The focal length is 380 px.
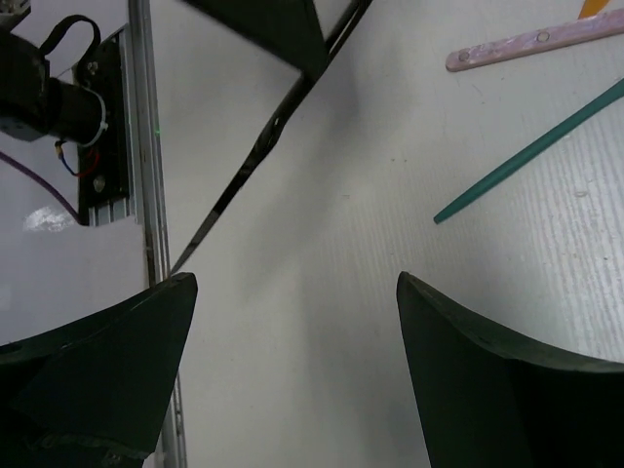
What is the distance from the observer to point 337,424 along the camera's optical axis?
11.30 inches

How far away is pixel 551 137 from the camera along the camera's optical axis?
0.751 ft

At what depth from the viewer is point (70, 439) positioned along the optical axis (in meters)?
0.074

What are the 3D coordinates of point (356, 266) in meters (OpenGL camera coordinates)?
(0.033, -0.020, -0.289)

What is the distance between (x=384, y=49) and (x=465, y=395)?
0.899 ft

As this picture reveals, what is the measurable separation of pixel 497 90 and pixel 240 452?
34.8 centimetres

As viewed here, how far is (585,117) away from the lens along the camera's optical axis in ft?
0.730

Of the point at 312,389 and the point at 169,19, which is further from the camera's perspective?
the point at 169,19

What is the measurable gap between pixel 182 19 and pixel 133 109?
114mm

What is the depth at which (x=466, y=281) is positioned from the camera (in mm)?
250

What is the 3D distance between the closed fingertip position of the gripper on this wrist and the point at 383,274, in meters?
0.141

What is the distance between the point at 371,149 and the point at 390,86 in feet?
0.161

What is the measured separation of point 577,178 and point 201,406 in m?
0.351

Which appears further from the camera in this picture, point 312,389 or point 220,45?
point 220,45

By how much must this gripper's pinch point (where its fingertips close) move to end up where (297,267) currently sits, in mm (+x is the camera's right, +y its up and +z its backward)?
(-6, -6, -165)

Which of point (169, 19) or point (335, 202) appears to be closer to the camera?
point (335, 202)

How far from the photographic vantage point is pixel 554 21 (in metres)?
0.235

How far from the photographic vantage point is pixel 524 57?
242 millimetres

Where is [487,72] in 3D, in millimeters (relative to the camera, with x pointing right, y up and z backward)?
(117, 111, -252)

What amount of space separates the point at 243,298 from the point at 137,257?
0.151 meters

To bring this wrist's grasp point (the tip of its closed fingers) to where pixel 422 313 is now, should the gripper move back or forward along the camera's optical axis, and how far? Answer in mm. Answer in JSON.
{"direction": "back", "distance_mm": 32}

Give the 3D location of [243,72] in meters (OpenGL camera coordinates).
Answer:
(-0.066, 0.159, -0.361)

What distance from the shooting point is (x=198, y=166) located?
1.253 feet

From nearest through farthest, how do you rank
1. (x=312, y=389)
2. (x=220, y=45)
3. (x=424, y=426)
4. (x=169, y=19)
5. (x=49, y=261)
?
(x=424, y=426) → (x=312, y=389) → (x=220, y=45) → (x=169, y=19) → (x=49, y=261)

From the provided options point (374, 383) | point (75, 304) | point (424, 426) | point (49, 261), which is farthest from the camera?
point (49, 261)

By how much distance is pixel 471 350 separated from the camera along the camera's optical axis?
0.083 metres

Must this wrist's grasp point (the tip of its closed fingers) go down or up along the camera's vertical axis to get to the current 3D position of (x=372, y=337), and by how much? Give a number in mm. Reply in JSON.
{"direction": "down", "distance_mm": 55}
